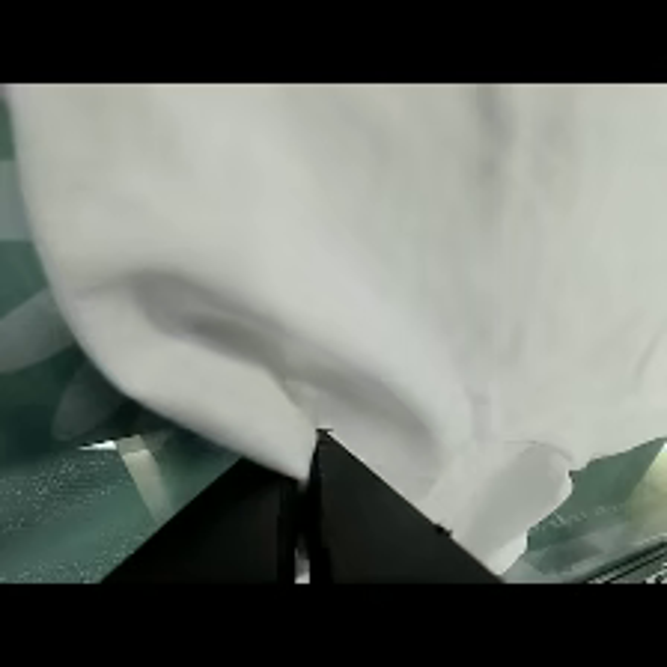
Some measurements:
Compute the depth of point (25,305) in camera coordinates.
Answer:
12.5 centimeters.
